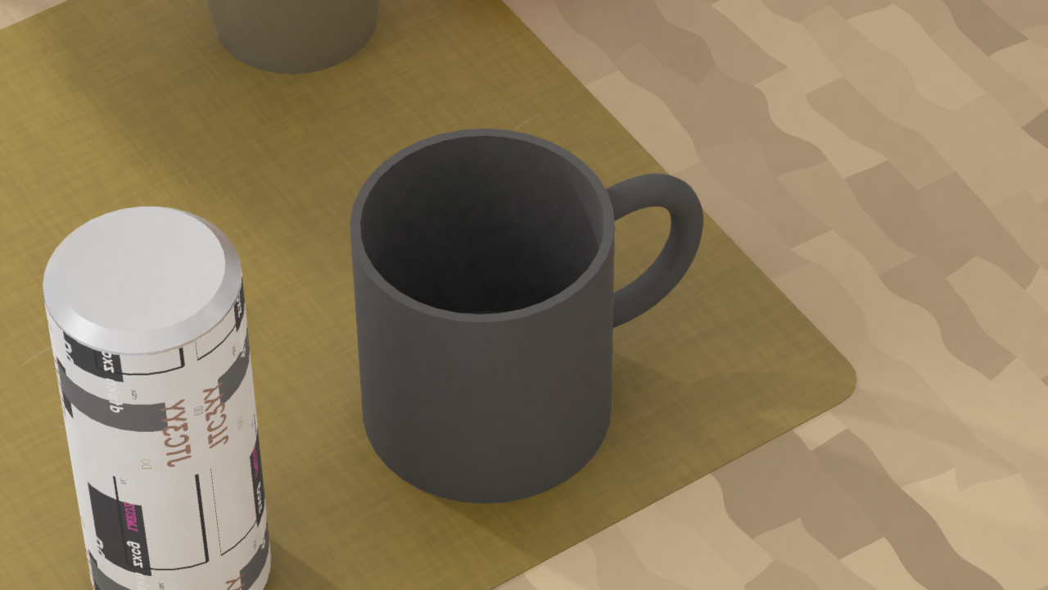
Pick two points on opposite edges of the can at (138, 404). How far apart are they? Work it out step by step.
Real size ≈ 5.2 cm
Edge pixels: (63, 412), (254, 392)
Size in pixels = √((254 − 63)² + (412 − 392)²) = 192 px
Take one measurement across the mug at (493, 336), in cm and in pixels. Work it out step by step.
Real size ≈ 11.1 cm
Edge pixels: (447, 498), (550, 141)
Size in pixels = √((550 − 447)² + (498 − 141)²) = 372 px
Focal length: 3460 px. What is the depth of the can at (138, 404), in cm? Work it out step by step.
Depth = focal length × real size / size in pixels = 3460 × 5.2 / 192 = 93.7 cm
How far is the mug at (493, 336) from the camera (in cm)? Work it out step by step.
Depth = focal length × real size / size in pixels = 3460 × 11.1 / 372 = 103.2 cm
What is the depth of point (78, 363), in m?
0.919
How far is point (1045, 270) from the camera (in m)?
1.101
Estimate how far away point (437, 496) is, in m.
1.041
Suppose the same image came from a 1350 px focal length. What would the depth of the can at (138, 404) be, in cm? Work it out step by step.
Depth = focal length × real size / size in pixels = 1350 × 5.2 / 192 = 36.6 cm
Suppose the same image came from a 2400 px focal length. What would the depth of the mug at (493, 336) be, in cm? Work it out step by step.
Depth = focal length × real size / size in pixels = 2400 × 11.1 / 372 = 71.6 cm
